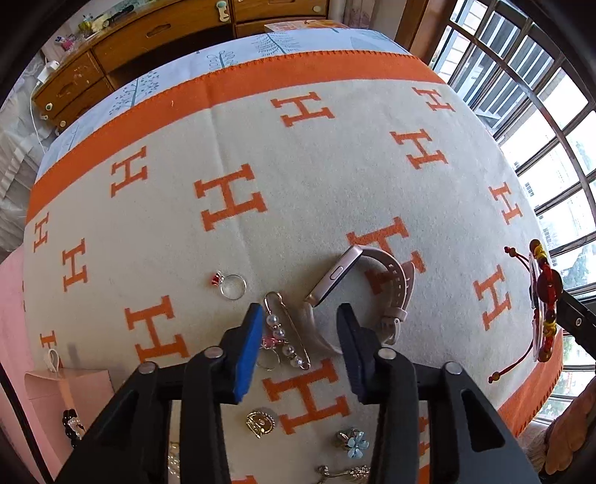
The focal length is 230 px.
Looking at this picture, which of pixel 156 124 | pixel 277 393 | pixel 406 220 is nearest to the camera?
pixel 277 393

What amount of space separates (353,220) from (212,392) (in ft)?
0.44

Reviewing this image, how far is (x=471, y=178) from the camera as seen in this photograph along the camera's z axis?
0.17 metres

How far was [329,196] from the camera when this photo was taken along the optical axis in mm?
157

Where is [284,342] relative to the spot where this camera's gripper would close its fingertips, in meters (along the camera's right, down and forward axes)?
(-0.007, 0.020, 0.001)

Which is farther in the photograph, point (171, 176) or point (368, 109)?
point (368, 109)

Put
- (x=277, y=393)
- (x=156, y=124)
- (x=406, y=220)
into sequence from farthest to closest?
(x=156, y=124), (x=406, y=220), (x=277, y=393)

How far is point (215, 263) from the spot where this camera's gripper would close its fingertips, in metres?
0.06

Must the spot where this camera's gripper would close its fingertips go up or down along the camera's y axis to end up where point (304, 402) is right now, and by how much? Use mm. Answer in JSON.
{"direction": "down", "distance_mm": 60}

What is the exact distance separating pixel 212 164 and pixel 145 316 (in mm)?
126

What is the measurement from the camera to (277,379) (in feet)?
0.42

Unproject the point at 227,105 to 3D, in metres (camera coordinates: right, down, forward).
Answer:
(-0.067, -0.142, 0.180)

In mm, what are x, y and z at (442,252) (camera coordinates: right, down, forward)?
(111, 0, 150)

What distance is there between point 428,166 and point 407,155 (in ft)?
0.07

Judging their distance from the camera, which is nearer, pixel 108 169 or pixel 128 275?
pixel 128 275

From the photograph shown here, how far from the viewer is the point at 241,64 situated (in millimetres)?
199

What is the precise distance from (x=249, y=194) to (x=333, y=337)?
11.1 centimetres

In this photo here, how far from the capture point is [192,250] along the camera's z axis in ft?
0.48

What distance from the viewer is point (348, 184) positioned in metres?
0.16

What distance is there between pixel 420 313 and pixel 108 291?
0.24m

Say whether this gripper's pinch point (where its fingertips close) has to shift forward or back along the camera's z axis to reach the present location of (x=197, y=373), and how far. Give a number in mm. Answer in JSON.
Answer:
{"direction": "back", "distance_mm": 66}

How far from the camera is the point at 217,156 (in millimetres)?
165

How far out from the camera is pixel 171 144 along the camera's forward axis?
0.554ft

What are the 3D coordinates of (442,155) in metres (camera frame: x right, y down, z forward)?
(0.140, -0.093, 0.173)

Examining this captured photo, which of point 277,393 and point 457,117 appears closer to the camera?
point 277,393

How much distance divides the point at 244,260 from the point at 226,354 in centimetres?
7.7

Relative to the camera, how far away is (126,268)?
141 mm
